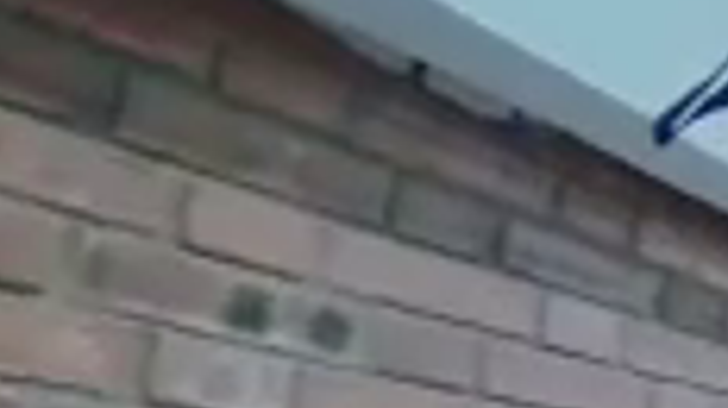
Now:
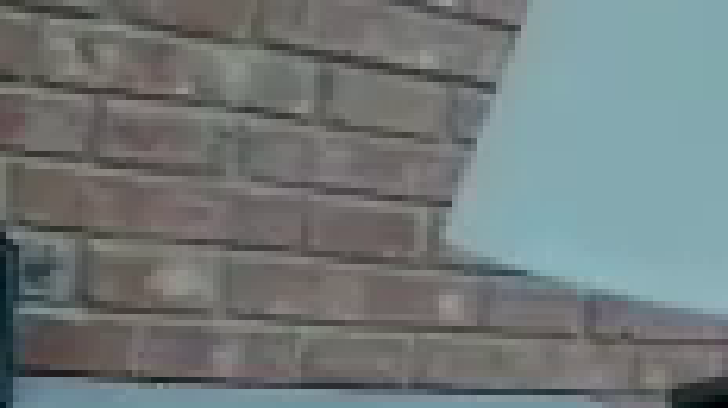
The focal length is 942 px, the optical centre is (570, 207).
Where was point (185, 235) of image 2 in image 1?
out of view
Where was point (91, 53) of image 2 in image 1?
out of view
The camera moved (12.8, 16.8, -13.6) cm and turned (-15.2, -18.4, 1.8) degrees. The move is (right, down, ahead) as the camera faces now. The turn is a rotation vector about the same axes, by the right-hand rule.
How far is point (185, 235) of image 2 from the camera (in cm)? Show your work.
Match in image 1: out of view, so can't triangulate
Estimated depth ≈ 79.2 cm
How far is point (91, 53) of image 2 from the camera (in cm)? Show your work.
Match in image 1: out of view, so can't triangulate
Estimated depth ≈ 74.3 cm
